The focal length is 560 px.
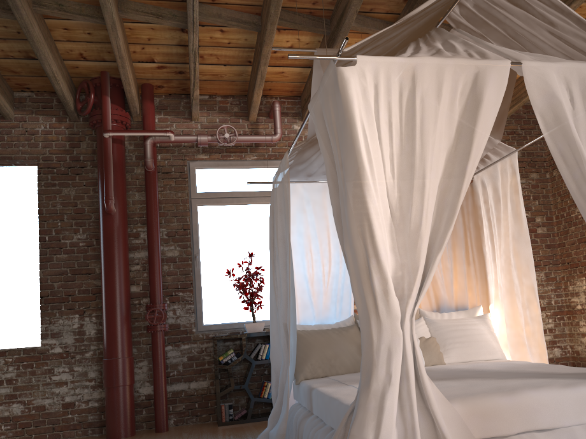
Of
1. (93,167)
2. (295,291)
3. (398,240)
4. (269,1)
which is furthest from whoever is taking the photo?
(93,167)

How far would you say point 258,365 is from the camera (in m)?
5.68

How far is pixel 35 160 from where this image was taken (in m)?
5.76

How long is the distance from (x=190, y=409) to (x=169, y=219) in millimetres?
1905

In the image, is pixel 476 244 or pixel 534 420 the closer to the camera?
pixel 534 420

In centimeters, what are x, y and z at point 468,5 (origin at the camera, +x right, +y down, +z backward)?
(101, -123, -327)

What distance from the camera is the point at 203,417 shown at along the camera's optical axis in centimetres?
550

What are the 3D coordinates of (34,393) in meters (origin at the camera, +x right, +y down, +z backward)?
(-2.40, 1.62, -5.31)

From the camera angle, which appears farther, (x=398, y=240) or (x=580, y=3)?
(x=580, y=3)

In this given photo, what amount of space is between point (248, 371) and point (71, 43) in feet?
10.9

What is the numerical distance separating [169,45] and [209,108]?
104 centimetres

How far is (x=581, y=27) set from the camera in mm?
2918

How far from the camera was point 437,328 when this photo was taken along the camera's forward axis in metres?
4.50

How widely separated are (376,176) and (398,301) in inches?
22.0

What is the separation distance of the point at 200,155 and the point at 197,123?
351 millimetres

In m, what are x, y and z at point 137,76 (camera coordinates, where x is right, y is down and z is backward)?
(-1.50, -1.37, -5.65)

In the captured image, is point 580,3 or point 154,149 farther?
point 154,149

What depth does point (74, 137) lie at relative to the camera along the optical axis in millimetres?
5830

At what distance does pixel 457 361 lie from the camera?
4.31 m

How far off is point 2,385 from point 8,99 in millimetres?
2688

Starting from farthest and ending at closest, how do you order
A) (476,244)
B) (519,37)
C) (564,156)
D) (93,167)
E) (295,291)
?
1. (93,167)
2. (476,244)
3. (295,291)
4. (519,37)
5. (564,156)

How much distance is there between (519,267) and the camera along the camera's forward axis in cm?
429

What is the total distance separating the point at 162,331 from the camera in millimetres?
5379
